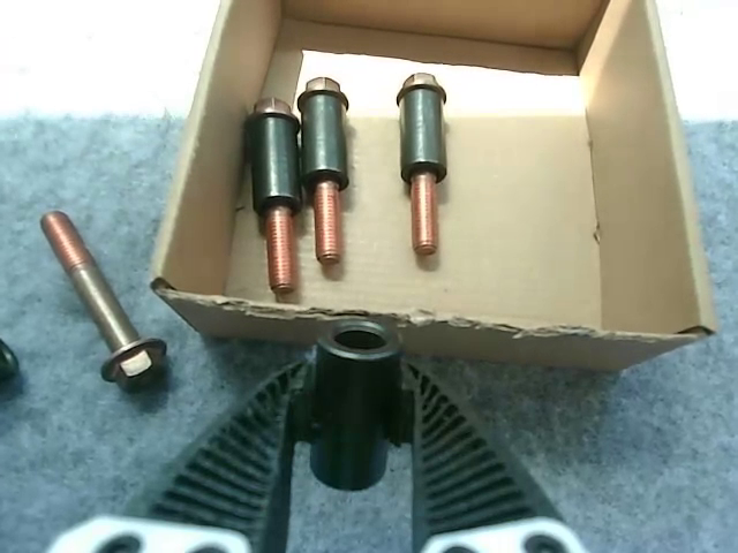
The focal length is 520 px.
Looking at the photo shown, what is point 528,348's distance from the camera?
0.535 ft

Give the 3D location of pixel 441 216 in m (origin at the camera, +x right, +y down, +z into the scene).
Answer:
(0.023, -0.025, 0.207)

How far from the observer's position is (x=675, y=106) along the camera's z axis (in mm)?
172

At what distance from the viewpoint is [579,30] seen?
0.23 metres

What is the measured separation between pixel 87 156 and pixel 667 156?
211mm

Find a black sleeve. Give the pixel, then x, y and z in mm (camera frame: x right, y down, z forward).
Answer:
(356, 421), at (-6, 32, 115)

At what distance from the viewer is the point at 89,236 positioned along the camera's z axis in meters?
0.19

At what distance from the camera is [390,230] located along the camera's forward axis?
202mm

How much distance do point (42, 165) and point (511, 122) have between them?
19.1 cm

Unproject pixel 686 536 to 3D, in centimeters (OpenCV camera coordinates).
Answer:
(10.0, 8.5, 17.0)

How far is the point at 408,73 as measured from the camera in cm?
23.3

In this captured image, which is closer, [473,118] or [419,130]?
[419,130]

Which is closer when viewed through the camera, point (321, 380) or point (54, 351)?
point (321, 380)

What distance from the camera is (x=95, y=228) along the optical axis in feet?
0.64

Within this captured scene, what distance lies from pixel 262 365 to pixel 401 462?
0.06m

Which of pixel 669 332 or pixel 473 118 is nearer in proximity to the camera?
pixel 669 332

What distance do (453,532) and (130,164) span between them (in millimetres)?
188

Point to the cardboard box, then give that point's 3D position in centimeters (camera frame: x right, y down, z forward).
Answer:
(652, 172), at (9.1, -3.5, 17.6)

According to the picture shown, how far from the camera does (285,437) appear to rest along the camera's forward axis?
0.10 metres
